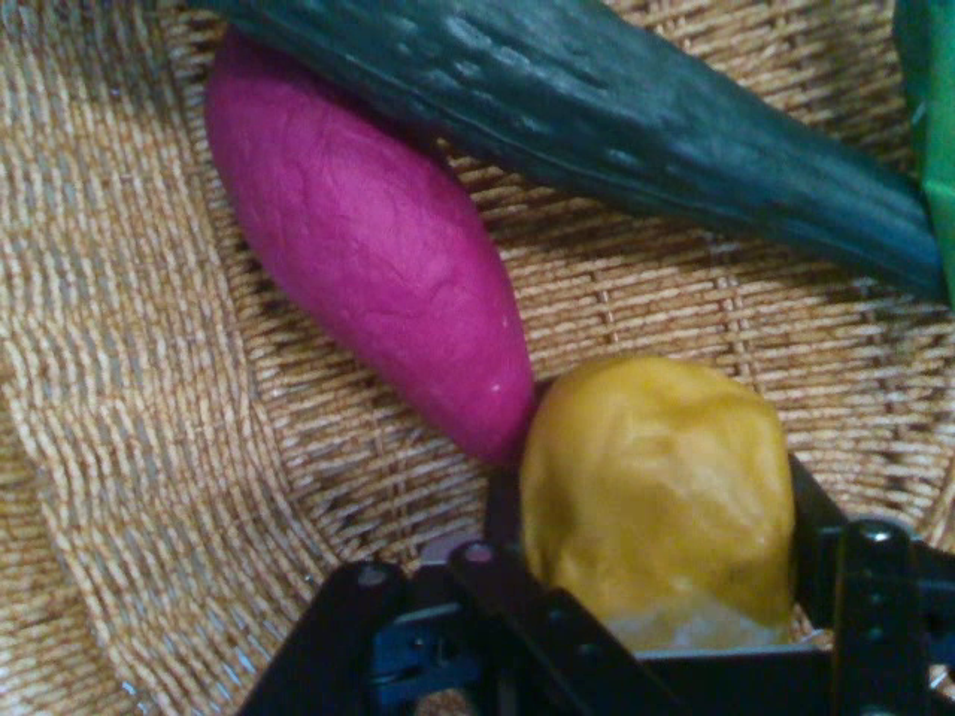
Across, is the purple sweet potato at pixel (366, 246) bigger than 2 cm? yes
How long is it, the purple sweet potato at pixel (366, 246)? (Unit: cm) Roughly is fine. about 9 cm
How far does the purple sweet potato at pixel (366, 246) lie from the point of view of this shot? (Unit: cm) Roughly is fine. about 17 cm
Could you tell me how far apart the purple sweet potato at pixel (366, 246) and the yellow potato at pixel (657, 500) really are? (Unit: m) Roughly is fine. about 0.07 m
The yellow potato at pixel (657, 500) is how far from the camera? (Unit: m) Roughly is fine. about 0.16 m
